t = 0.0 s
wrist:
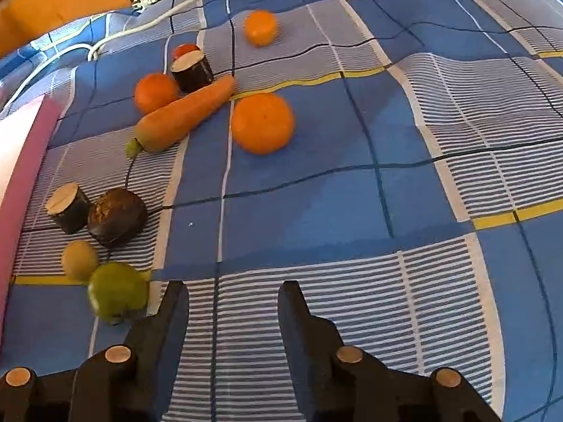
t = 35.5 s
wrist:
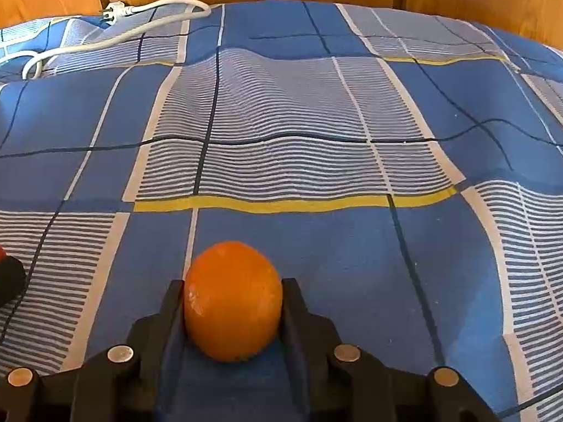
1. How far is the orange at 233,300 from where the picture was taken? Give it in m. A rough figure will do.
Approx. 0.10 m.
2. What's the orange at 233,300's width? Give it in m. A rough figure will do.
Approx. 0.03 m.
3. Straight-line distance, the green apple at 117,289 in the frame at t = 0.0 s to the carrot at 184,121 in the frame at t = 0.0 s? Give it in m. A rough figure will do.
Approx. 0.13 m.
